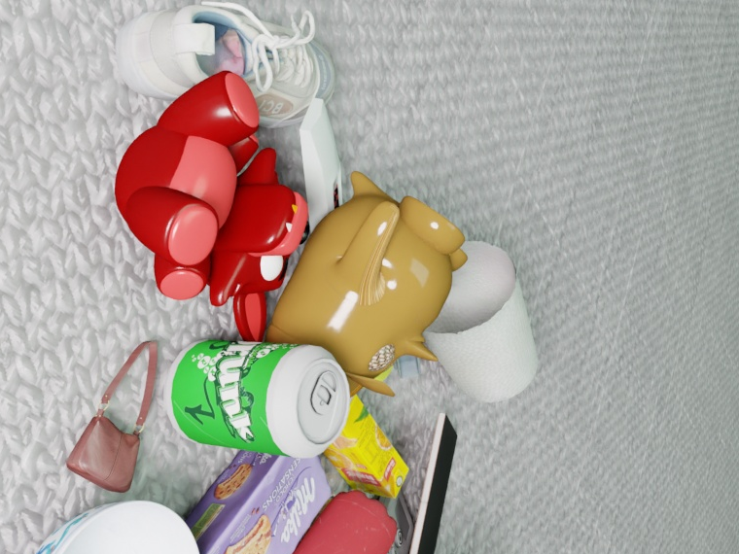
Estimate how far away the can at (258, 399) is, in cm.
71.7
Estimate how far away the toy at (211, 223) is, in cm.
71.0
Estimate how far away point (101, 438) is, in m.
0.67
